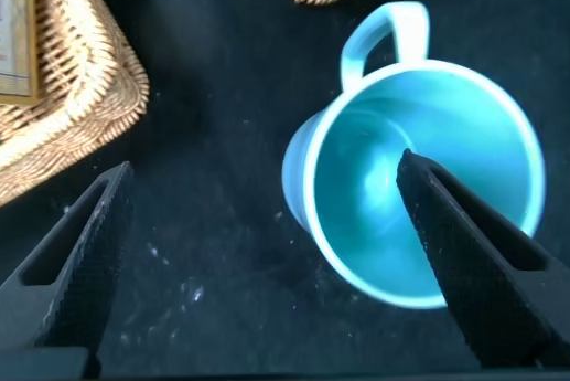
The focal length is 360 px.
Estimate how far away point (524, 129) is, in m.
0.116
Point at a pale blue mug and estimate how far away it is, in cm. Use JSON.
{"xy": [361, 193], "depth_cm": 20.3}
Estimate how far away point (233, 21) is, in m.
0.207
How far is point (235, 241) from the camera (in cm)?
21.2
